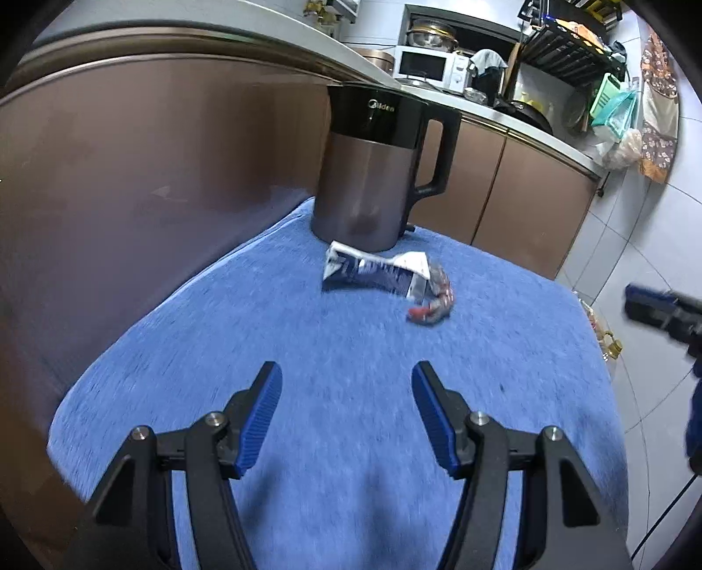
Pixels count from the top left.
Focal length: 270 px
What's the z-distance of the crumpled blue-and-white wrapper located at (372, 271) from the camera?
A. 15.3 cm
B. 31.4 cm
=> B
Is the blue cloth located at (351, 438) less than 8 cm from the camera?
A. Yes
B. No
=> B
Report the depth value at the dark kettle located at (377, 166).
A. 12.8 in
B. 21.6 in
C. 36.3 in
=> A
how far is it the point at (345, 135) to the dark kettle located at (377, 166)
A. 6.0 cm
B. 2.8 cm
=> A
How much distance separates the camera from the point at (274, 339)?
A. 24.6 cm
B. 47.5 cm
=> A
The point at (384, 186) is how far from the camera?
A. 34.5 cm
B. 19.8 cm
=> A
